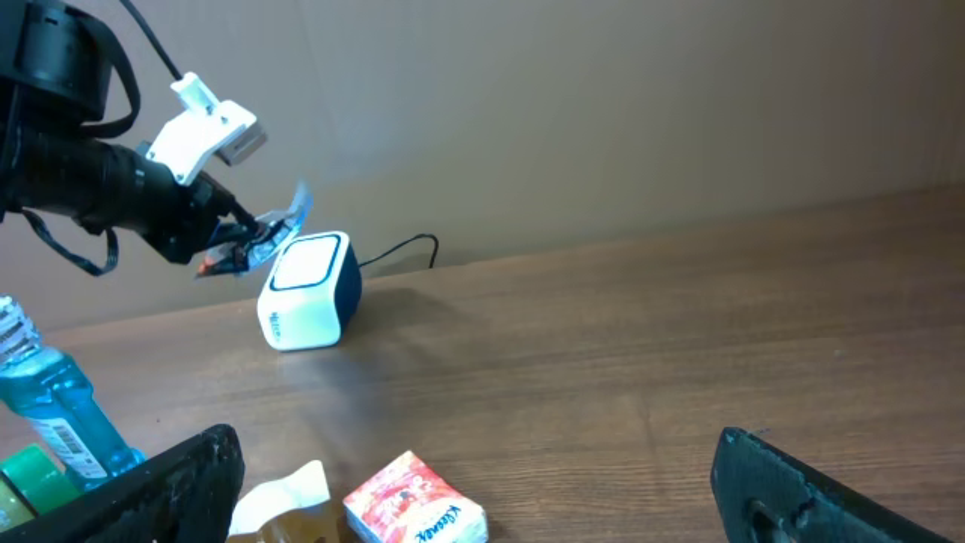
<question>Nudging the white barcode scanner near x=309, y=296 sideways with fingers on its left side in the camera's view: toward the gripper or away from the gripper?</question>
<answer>toward the gripper</answer>
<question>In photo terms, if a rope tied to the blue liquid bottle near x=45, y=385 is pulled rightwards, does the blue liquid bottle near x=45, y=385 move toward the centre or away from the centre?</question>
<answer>toward the centre</answer>
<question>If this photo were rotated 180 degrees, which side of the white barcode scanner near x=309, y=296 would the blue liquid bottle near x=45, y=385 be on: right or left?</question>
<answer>right</answer>
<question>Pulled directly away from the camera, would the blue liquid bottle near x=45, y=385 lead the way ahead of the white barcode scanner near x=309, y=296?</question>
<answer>no</answer>
